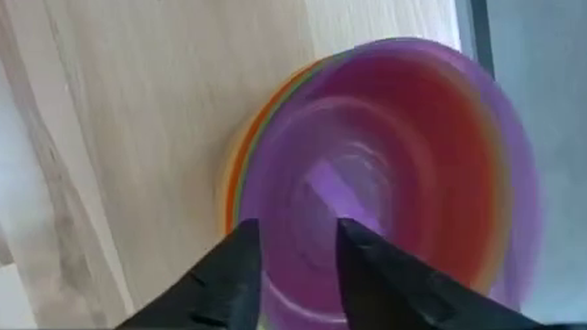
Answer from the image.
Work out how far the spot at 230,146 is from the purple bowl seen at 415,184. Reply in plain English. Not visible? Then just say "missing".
approx 0.08 m
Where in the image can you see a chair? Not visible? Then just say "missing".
missing
